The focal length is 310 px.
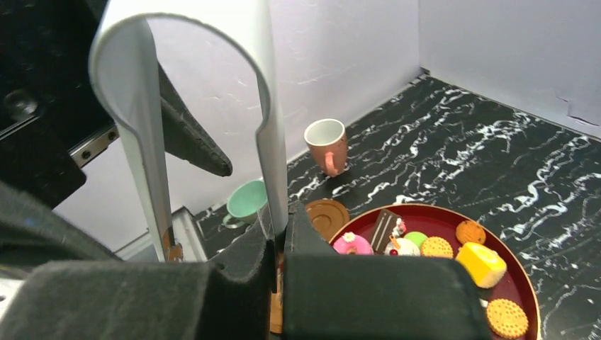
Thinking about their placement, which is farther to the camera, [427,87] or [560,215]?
[427,87]

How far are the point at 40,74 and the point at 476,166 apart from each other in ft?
2.10

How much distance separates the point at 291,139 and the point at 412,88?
34.7 centimetres

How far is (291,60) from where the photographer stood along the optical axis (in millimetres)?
659

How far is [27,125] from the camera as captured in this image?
147 millimetres

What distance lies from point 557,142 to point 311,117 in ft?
1.66

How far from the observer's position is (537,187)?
525 millimetres

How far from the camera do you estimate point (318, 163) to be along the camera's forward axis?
2.106 feet

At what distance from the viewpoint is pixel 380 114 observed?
0.77 metres

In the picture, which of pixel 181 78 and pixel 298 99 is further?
pixel 298 99

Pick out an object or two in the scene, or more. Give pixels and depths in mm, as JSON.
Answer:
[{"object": "teal cup", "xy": [244, 200], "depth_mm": 635}, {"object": "small pastries", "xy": [482, 263], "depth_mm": 412}, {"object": "pinkish cup", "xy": [327, 145], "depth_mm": 584}]

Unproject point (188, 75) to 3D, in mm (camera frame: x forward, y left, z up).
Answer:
(567, 208, 181)

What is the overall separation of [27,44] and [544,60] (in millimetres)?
772

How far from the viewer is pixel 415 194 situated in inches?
22.91

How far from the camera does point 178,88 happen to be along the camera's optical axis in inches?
22.50

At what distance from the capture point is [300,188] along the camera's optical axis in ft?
2.20

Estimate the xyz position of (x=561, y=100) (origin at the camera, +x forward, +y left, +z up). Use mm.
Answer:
(605, -519, 145)

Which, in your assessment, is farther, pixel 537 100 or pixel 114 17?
pixel 537 100
